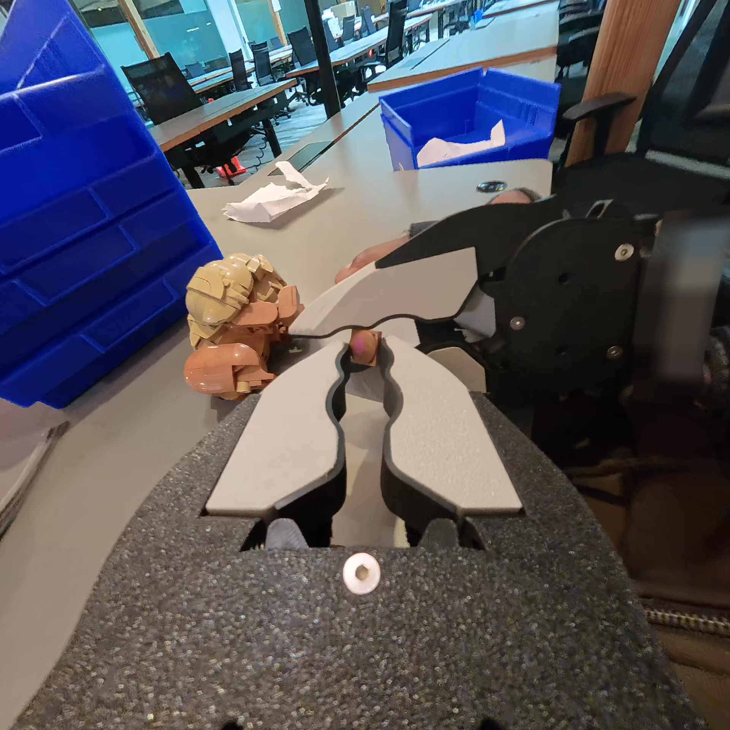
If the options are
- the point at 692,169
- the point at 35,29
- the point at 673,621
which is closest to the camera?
the point at 673,621

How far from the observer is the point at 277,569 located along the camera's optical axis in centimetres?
5.0

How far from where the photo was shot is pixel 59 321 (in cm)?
23.4

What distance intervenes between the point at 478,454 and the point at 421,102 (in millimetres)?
785

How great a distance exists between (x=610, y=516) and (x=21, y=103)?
39.3 centimetres

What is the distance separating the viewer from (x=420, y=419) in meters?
0.085

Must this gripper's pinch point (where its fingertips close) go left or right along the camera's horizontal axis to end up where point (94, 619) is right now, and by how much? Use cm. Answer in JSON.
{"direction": "left", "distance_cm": 4.2}

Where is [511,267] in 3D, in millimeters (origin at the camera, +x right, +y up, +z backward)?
(57, 38, -119)

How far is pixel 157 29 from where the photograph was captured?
4850mm

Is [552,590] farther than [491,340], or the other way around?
[491,340]

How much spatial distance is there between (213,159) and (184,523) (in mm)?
2981

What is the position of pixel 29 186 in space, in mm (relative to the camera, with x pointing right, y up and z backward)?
(-218, 116, -199)

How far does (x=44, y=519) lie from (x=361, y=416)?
0.698ft

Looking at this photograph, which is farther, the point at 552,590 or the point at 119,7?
the point at 119,7

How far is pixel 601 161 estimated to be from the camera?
1.132 meters

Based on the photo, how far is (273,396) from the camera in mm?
93

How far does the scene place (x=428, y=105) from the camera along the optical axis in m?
0.629

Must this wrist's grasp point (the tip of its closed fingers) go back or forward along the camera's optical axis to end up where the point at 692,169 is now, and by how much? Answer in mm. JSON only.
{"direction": "forward", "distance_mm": 830}

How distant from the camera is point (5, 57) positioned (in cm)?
27.4

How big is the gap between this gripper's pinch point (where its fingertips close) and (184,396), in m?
0.177

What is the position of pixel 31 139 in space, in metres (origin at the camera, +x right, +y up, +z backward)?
(-0.208, 0.141, -0.192)

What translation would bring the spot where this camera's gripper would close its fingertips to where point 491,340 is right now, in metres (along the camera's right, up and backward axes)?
(0.061, 0.002, -0.002)

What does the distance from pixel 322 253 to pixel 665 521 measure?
341 millimetres

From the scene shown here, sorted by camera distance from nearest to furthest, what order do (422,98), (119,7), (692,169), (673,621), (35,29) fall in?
(673,621), (35,29), (422,98), (692,169), (119,7)

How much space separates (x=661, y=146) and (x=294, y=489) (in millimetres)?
1648

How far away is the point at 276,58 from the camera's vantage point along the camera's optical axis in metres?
4.683

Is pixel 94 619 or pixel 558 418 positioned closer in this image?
pixel 94 619
